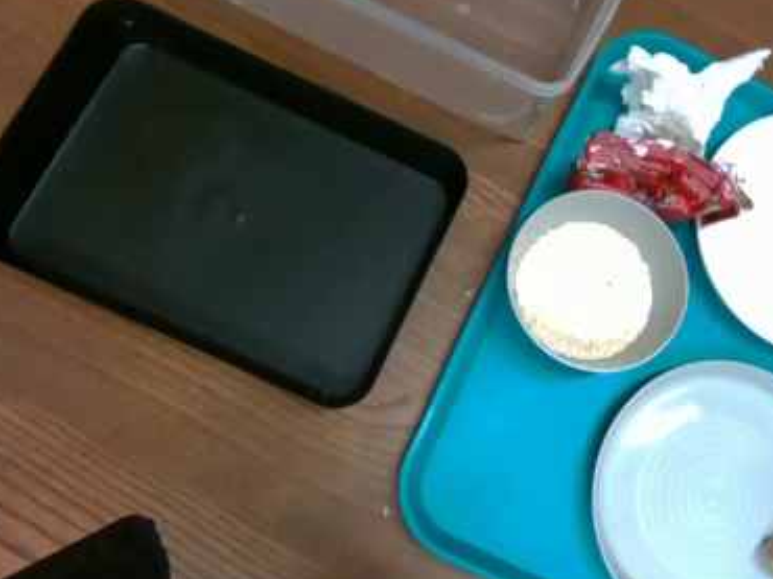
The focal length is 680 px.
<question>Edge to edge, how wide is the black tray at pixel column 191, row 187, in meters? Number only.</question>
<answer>0.190</answer>
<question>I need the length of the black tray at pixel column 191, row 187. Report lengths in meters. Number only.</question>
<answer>0.273</answer>
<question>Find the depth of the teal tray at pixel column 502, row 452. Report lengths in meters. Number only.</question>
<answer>0.455</answer>
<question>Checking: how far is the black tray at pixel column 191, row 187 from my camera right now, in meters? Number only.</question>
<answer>0.457</answer>
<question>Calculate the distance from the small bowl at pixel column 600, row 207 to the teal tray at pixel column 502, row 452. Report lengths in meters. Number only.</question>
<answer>0.177</answer>
